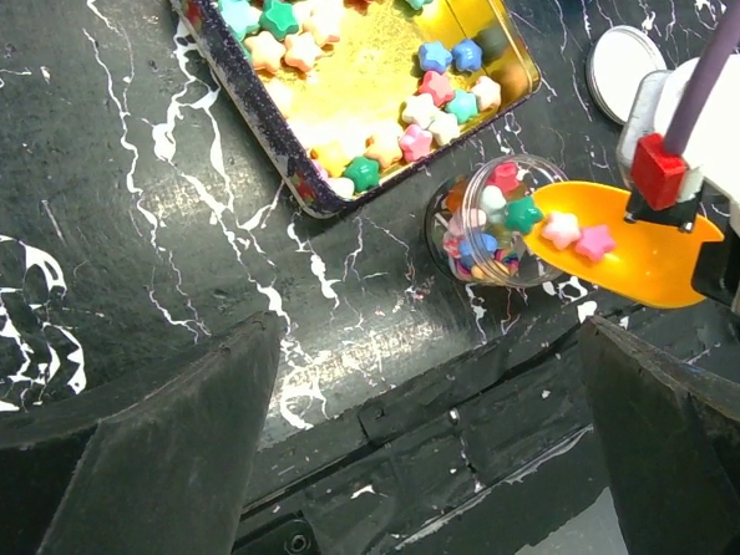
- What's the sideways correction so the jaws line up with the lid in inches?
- 6.5 inches right to line up with the lid.
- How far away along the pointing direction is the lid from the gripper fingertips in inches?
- About 13.6 inches along the axis.
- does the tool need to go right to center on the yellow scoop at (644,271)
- Yes
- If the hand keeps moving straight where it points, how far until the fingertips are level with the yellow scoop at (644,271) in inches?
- Around 4.7 inches forward.
